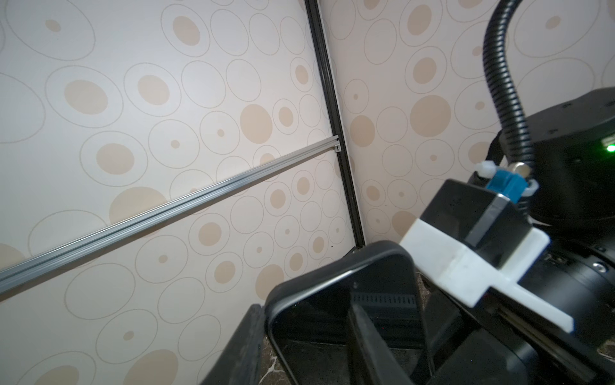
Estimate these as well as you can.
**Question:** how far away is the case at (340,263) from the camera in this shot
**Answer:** 10.0 centimetres

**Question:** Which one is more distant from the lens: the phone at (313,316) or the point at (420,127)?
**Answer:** the point at (420,127)

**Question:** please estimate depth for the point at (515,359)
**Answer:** 11.1 centimetres

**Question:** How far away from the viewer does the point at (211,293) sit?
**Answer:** 57.4 centimetres

